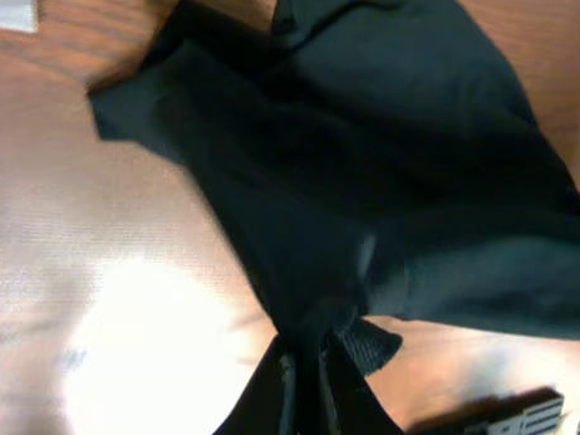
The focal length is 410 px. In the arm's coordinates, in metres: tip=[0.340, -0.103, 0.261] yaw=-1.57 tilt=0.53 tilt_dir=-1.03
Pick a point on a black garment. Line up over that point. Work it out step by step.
Black garment: pixel (347, 126)
Spot straight below the gripper: (156, 193)
Offset right in the image ≈ 0.167 m
Offset up in the image ≈ 0.055 m
Image right, in the arm's axes = (cos(yaw), sin(yaw)) = (cos(-1.57), sin(-1.57)) = (0.001, -1.000)
Image up, in the arm's axes = (-sin(yaw), cos(yaw)) = (1.000, 0.001)
Move = offset right × image right + offset up × image up = 0.167 × (0.001, -1.000) + 0.055 × (1.000, 0.001) = (0.055, -0.167) m
New position = tip + move = (0.340, -0.103) + (0.055, -0.167) = (0.395, -0.270) m
Distance to move = √(0.055² + (-0.167)²) = 0.176 m
Already lined up (within 0.02 m)? 0.176 ≥ 0.02, so no
